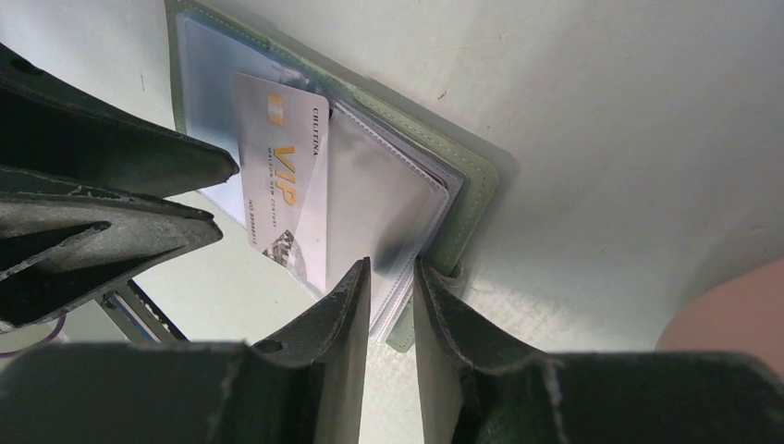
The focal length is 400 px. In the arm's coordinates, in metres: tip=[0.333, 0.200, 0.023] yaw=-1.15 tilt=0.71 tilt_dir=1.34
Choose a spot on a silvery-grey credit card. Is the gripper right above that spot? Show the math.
Silvery-grey credit card: pixel (281, 113)
Spot straight below the gripper: (393, 265)
Gap right in the picture: about -0.052 m
Gap up in the picture: about 0.050 m
Picture right, in the arm's axes = (cos(yaw), sin(yaw)) = (cos(-1.15), sin(-1.15)) = (0.408, -0.913)
Picture up, in the arm's axes = (-sin(yaw), cos(yaw)) = (0.913, 0.408)
Move = gap right * picture right + gap up * picture up = -0.052 * (0.408, -0.913) + 0.050 * (0.913, 0.408) = (0.024, 0.068) m
New position = tip + move = (0.333, 0.200) + (0.024, 0.068) = (0.357, 0.268) m
Length of the move = sqrt(0.024^2 + 0.068^2) = 0.072 m
Lined up (within 0.02 m)? 0.072 >= 0.02, so no
